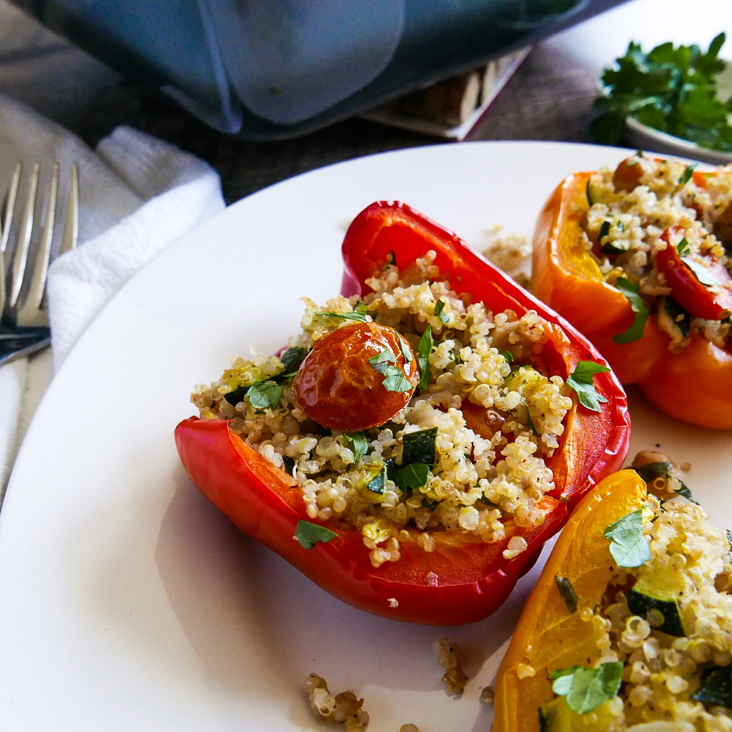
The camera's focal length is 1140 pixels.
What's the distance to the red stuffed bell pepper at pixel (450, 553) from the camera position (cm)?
24.3 cm
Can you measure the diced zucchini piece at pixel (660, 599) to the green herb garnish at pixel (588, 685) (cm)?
2.2 cm
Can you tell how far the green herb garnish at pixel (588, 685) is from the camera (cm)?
21.6 cm
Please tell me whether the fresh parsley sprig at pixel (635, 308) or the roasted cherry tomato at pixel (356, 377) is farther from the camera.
the fresh parsley sprig
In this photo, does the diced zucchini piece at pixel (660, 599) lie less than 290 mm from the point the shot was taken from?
yes
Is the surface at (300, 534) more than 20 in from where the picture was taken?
no
